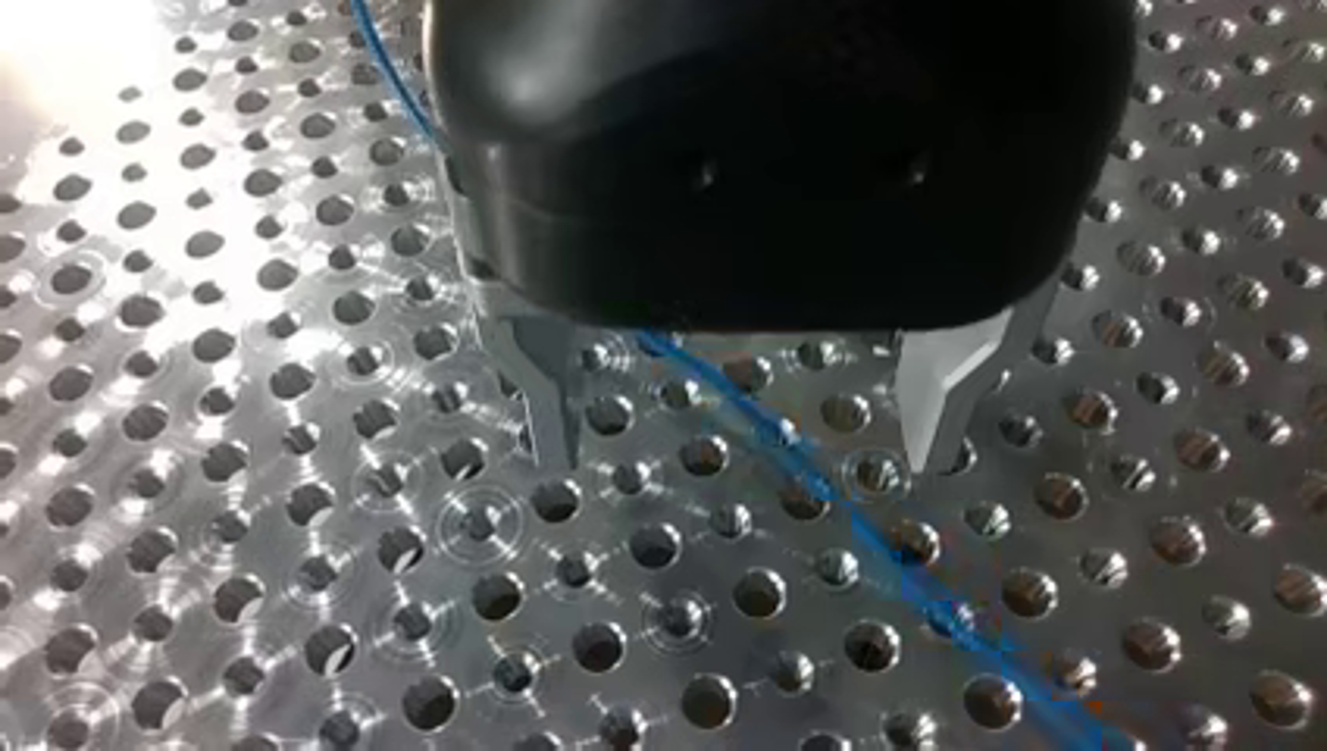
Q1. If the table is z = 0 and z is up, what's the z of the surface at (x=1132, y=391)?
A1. 0 millimetres

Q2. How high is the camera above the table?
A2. 157 millimetres

